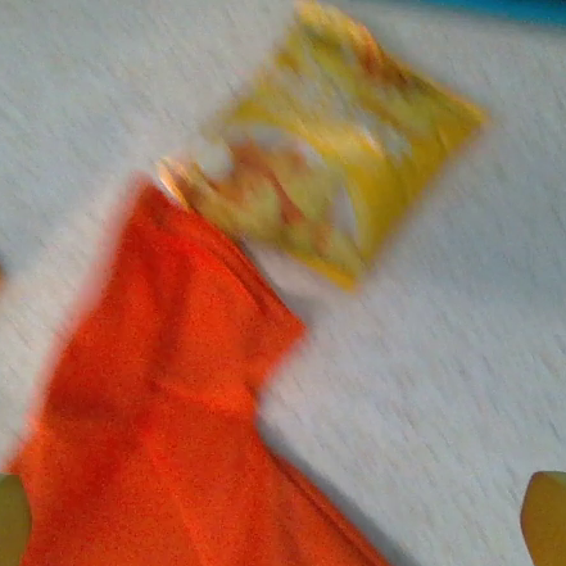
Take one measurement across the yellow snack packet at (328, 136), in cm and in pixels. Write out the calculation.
Actual size: about 13.1 cm
Endpoints: (245, 239), (393, 57)
Size in pixels = sqrt((393 - 245)^2 + (239 - 57)^2) = 235 px
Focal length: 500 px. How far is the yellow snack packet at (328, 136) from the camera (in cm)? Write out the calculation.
Depth = focal length * actual size / size in pixels = 500 * 13.1 / 235 = 27.9 cm
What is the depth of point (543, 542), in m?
0.09
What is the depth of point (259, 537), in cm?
23.4
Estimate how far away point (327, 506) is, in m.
0.24
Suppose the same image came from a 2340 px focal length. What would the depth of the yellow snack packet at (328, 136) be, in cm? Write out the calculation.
Depth = focal length * actual size / size in pixels = 2340 * 13.1 / 235 = 130.4 cm
